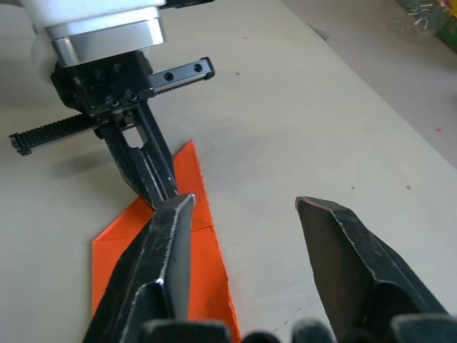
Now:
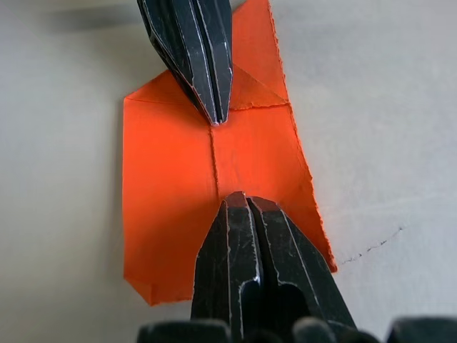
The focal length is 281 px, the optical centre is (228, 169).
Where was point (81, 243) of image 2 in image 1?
out of view
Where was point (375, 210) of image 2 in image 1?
[278, 297]
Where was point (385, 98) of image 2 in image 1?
[282, 208]
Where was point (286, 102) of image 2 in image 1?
[209, 224]
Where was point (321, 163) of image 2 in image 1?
[237, 267]
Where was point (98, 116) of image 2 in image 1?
[74, 254]
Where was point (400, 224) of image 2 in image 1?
[296, 305]
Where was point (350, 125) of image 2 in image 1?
[257, 233]
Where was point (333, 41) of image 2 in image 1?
[243, 169]
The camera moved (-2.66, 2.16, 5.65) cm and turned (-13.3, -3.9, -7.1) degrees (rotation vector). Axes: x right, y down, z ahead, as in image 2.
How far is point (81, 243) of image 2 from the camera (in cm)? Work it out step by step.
Match in image 1: out of view, so can't triangulate
Estimated depth: about 9.4 cm
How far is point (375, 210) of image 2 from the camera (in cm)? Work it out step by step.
Match in image 1: (278, 297)
Lens distortion: small
Corrected for the turn = (278, 297) rotated by (13.3, 3.9, 7.1) degrees = (282, 232)
Parallax in x = 282 - 375 = -93 px
Pixels from centre = 282 - 228 = 54 px
Depth = (focal length * move right - pixels from centre * move ahead) / parallax = (281 * (-2.66) - 54 * 5.65) / (-93) = (-747.46 - 305.1) / (-93) = -1052.56 / (-93) = 11.3 cm
